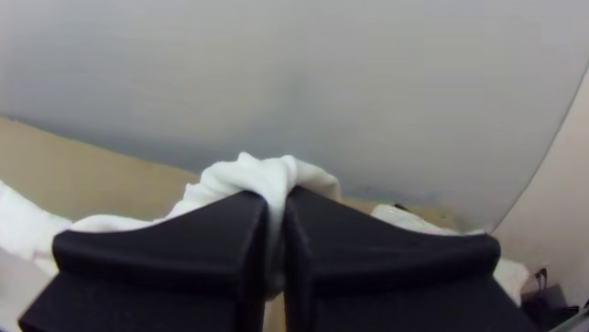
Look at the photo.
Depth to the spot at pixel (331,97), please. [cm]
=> The depth is 51.7 cm.
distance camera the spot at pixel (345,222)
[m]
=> Depth: 0.064 m.
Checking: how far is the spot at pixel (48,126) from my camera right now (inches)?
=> Looks like 22.8 in.
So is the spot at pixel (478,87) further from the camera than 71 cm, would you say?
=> No
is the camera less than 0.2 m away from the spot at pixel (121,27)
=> No
